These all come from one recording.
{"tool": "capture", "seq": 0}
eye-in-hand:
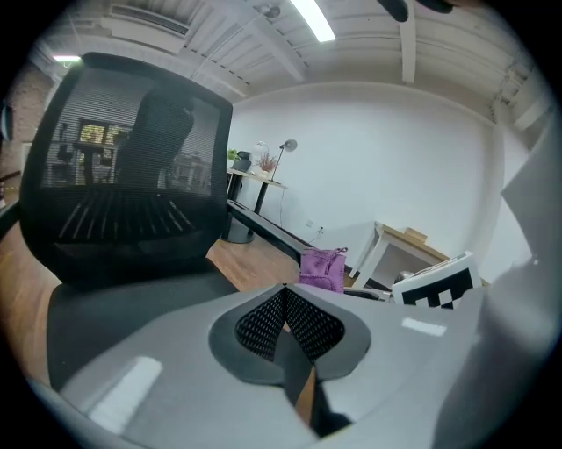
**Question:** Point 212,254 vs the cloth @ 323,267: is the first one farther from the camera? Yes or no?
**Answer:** yes

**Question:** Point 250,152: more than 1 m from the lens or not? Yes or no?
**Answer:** yes

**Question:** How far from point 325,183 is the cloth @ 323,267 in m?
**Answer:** 1.73

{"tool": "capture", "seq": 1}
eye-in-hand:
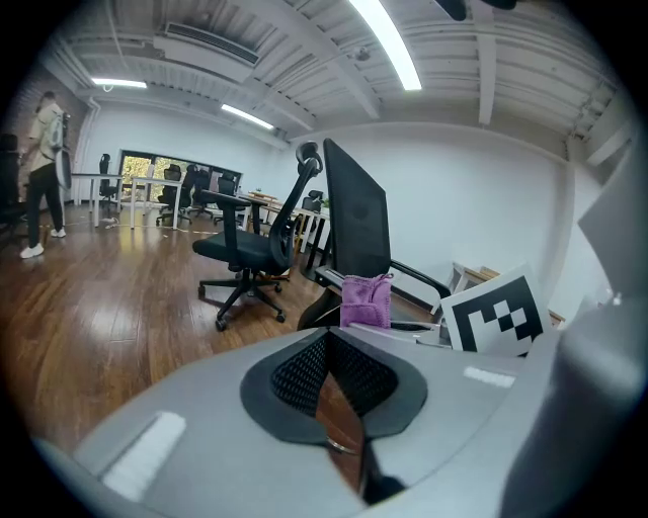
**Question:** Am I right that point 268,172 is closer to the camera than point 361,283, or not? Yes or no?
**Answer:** no

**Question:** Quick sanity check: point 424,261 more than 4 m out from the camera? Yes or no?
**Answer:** no

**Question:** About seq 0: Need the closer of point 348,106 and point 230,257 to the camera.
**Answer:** point 230,257

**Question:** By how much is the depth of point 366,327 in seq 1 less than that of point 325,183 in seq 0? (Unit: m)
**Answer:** 1.57

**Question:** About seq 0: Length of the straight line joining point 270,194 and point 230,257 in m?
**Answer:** 1.42

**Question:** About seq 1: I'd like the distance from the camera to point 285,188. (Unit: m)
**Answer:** 3.88

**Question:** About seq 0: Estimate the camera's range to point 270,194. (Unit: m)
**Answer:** 2.29

